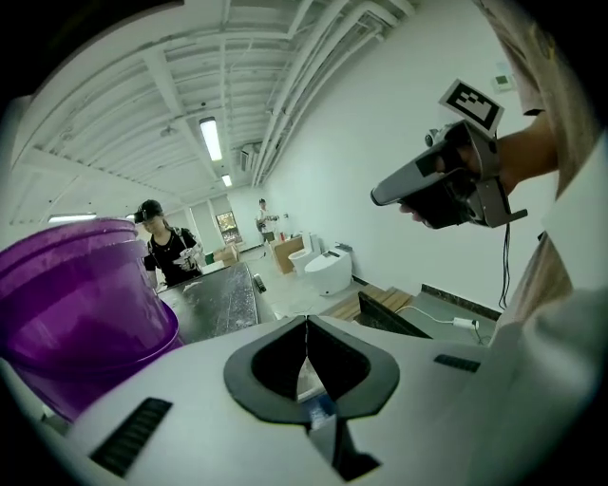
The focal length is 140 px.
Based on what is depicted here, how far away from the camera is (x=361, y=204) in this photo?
156.3 cm

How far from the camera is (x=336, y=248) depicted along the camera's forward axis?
2172mm

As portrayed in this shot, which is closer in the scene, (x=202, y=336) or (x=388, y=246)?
(x=202, y=336)

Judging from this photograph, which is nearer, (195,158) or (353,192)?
(353,192)

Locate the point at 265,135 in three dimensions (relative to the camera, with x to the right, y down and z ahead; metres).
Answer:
(-0.615, -1.824, 1.966)

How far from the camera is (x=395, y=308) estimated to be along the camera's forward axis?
3.943 feet

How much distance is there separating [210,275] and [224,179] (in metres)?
4.09

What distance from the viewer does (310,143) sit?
1.92 metres

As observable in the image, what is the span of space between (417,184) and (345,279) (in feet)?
6.57

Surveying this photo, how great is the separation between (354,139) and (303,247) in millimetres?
2160

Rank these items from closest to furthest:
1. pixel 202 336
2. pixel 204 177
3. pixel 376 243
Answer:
pixel 202 336, pixel 376 243, pixel 204 177

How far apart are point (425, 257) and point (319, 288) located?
4.409 ft

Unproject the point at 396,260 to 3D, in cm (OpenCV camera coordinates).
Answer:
(100.6, 15.6, 137.9)

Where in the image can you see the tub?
(76, 305)

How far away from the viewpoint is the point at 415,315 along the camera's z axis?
985 millimetres

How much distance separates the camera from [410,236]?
3.769 feet

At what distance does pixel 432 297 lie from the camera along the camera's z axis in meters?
1.06

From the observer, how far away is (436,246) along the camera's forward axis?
0.95m
